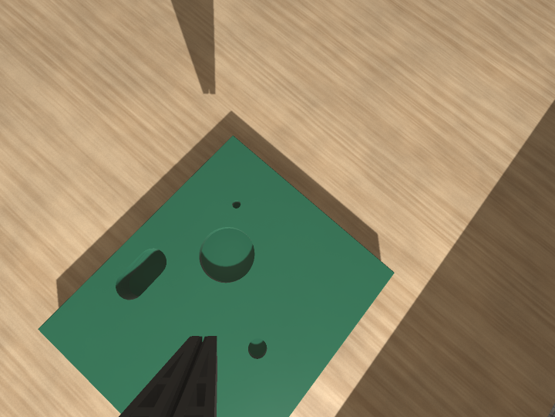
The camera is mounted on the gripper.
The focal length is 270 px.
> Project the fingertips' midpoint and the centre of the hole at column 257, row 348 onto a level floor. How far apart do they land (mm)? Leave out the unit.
30
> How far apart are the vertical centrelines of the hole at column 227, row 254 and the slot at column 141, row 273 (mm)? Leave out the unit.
60
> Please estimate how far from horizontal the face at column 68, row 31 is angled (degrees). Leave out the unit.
0
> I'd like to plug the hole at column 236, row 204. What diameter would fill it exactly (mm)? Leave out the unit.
6
